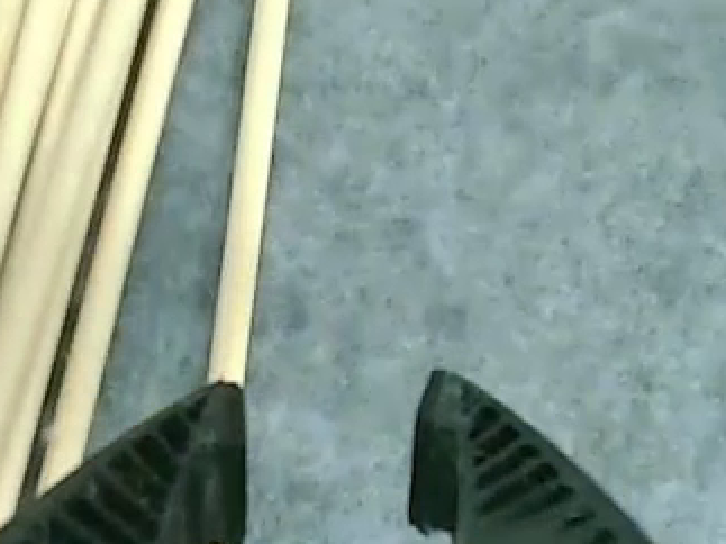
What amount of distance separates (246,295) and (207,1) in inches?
2.01

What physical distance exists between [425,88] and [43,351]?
77 mm

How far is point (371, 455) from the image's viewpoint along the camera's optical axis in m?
0.167

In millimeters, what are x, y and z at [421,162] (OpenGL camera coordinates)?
(10, 19, -173)

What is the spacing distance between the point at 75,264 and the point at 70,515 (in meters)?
0.065

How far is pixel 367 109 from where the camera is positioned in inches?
6.79

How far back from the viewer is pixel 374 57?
0.569 feet

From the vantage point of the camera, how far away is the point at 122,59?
15.9 cm

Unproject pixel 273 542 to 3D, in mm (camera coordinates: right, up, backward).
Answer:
(-14, -43, -163)

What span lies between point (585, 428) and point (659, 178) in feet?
0.150

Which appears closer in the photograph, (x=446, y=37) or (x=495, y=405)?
(x=495, y=405)

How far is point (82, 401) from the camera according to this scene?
0.155m

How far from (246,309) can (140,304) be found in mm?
17

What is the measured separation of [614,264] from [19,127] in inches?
4.01

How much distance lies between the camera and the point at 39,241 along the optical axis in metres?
0.156

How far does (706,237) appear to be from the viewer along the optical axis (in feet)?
0.595

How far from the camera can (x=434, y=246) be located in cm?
17.2

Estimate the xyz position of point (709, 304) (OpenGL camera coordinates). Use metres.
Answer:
(0.060, -0.006, -0.180)

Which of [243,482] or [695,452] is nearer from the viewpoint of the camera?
[243,482]

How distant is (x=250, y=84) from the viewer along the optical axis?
0.541ft

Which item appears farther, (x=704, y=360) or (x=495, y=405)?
(x=704, y=360)
